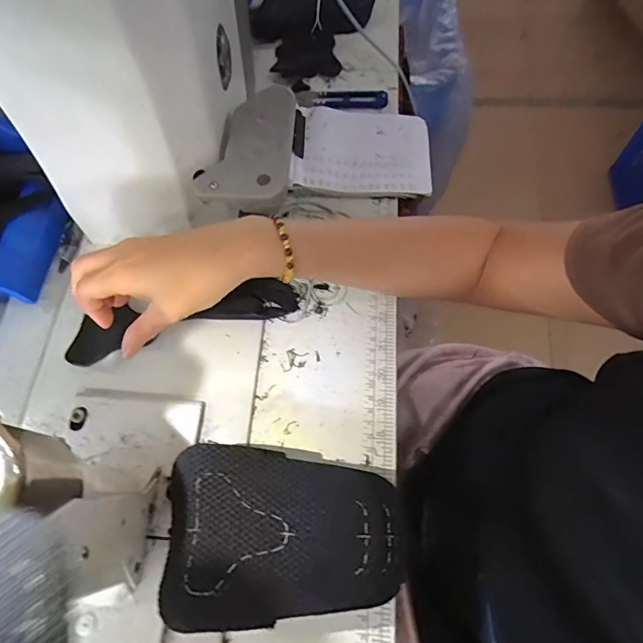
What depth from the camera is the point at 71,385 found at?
1.198 ft

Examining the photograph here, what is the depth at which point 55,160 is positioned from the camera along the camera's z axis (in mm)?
335

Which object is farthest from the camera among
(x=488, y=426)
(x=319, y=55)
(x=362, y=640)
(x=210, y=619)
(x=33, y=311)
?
(x=319, y=55)

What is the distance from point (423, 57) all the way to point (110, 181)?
2.527 ft

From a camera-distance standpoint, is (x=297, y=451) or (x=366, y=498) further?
(x=297, y=451)

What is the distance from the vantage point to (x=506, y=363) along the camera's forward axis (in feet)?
1.780

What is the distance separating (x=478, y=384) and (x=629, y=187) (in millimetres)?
994

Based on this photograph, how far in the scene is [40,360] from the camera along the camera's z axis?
376mm

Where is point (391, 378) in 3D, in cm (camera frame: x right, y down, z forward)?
(5.8, 4.7, 36.9)

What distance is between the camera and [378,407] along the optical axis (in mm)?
361

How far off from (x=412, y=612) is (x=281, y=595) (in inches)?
9.36

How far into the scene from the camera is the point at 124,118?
11.65 inches

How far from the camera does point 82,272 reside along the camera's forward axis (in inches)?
12.70

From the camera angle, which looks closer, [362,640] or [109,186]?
[362,640]

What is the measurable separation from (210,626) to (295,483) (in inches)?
3.69

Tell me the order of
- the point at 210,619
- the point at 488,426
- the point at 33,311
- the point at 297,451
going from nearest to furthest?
the point at 210,619 → the point at 297,451 → the point at 33,311 → the point at 488,426

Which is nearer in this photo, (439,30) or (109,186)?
(109,186)

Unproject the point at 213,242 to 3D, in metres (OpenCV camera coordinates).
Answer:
(-0.073, -0.053, 0.300)

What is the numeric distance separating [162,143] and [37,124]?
85 mm

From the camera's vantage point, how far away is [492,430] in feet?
1.482

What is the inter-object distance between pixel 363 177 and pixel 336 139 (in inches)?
1.98

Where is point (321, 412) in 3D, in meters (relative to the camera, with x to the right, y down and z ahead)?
(0.000, 0.074, 0.364)

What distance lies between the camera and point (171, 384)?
37.0 cm
